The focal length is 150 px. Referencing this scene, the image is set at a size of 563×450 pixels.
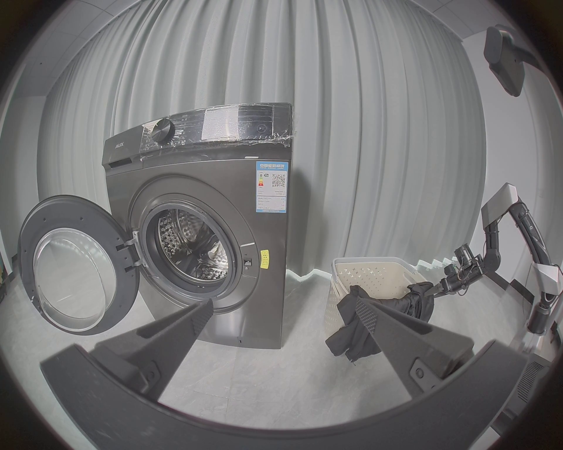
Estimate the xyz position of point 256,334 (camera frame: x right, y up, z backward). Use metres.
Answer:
(-0.094, -0.420, -0.501)

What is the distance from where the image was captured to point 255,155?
0.984 ft

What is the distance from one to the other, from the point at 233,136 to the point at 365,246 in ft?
3.43

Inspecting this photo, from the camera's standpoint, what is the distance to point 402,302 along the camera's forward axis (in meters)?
0.40

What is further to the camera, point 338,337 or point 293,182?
point 293,182

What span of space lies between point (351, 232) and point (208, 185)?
37.90 inches

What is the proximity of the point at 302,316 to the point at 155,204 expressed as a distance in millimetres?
820

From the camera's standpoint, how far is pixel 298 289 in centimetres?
94.8

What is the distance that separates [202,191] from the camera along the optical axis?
33.7 centimetres

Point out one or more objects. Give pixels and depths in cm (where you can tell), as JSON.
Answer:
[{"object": "garment", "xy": [351, 335], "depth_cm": 41.4}, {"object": "swung-open door", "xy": [75, 264]}]

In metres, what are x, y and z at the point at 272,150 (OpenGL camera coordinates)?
(-0.017, 0.155, -0.297)

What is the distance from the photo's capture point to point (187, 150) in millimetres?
292

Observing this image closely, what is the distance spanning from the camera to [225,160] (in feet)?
0.99

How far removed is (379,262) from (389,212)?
18.61 inches

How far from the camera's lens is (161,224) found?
460mm

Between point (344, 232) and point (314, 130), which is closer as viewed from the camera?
point (314, 130)

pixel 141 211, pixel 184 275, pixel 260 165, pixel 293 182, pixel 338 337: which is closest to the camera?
pixel 260 165

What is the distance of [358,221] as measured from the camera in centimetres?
96.8
